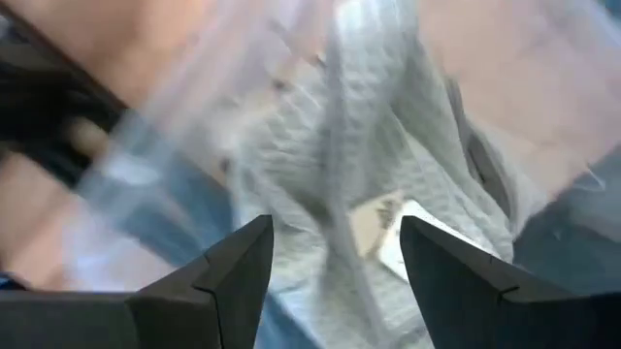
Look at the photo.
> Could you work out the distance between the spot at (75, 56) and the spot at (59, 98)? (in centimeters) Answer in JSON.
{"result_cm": 3.4}
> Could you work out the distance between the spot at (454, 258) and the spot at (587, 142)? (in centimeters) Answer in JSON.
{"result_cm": 28.7}
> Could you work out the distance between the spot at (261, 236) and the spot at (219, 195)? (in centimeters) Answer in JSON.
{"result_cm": 18.4}
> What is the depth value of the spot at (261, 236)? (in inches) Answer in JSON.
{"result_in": 3.4}
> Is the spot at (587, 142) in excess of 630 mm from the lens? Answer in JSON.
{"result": false}
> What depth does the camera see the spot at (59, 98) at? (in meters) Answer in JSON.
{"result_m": 0.215}
